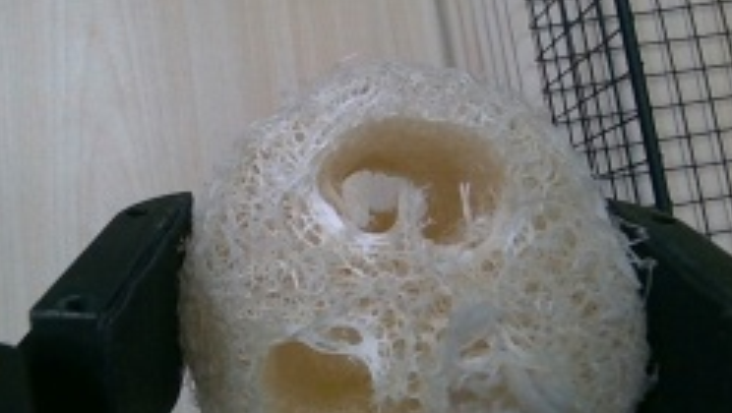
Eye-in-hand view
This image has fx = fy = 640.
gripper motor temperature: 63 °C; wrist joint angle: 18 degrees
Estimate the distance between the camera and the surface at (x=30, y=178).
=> 24.3 centimetres.
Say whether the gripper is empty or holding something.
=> The gripper is holding something between its jaws.
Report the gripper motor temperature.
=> The gripper motor temperature is 63 °C.
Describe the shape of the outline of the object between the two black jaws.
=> Its visible outline is rounded.
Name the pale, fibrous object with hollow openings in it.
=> A loofah sponge
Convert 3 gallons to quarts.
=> 12 quarts
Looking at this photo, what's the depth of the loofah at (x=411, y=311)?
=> 7.5 centimetres.
